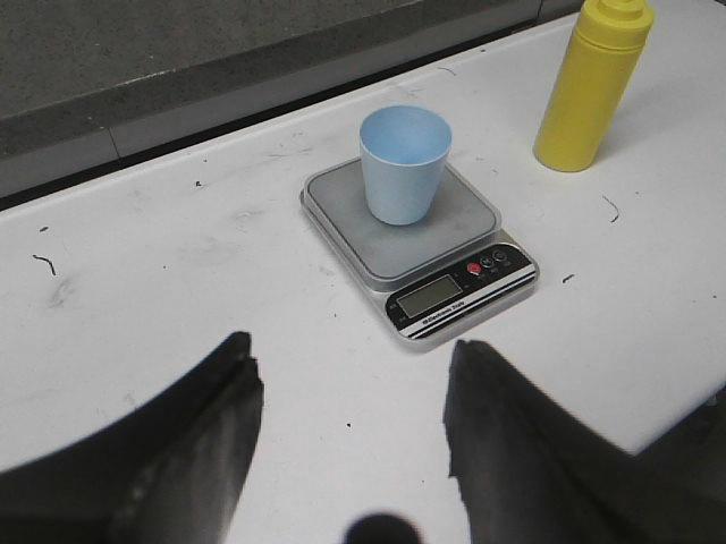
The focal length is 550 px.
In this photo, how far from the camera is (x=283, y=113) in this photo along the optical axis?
0.661 metres

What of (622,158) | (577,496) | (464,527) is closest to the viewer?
(577,496)

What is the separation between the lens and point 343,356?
0.449m

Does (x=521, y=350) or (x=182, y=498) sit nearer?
(x=182, y=498)

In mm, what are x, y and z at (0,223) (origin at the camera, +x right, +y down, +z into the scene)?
(-346, -22, 534)

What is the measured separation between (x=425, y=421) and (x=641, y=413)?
0.163 m

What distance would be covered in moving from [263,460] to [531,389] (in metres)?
0.340

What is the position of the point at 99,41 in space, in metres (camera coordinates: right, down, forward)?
(-0.268, -0.208, 0.568)

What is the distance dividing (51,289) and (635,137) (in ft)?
2.041

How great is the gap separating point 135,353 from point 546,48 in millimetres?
639

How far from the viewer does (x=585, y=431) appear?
0.082m

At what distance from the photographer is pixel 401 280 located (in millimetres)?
460

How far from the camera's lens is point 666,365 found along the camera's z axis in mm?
450

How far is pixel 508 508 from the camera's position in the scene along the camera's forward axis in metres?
0.089

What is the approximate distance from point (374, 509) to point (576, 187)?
0.382 m

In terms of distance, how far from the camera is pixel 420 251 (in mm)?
475

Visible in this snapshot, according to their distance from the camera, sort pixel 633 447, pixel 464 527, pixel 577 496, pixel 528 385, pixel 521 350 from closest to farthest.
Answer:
pixel 577 496 < pixel 528 385 < pixel 464 527 < pixel 633 447 < pixel 521 350

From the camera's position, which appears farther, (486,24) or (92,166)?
(486,24)

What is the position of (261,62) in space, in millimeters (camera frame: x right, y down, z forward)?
(-107, -192, 584)

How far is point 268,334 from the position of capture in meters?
0.461

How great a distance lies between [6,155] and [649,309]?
0.592m

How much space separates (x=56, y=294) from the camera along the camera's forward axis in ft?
1.589

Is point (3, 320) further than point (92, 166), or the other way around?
point (92, 166)
